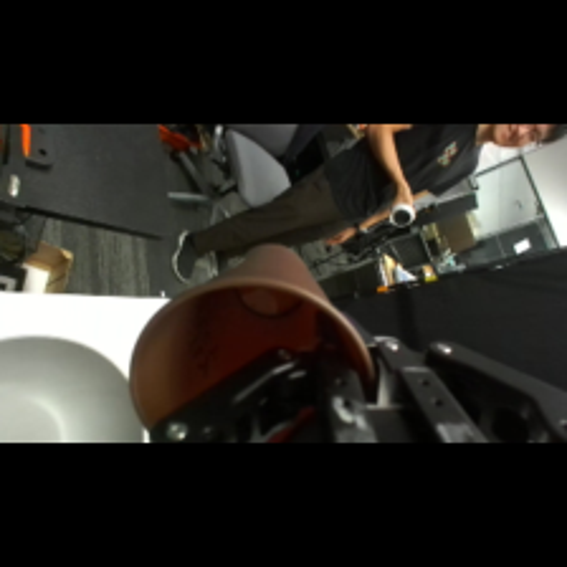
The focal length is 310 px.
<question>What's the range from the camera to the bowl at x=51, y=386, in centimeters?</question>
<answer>Its depth is about 27.4 centimeters.</answer>
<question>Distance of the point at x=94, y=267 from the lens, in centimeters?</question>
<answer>Close to 135.8 centimeters.</answer>
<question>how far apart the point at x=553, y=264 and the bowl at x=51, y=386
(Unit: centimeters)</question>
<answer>Approximately 111.2 centimeters.</answer>
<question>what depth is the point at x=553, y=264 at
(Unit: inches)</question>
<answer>It's 33.1 inches away.</answer>
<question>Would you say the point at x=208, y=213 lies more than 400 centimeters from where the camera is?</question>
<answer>No.</answer>
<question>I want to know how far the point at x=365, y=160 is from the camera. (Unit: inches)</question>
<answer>Somewhere near 49.6 inches.</answer>
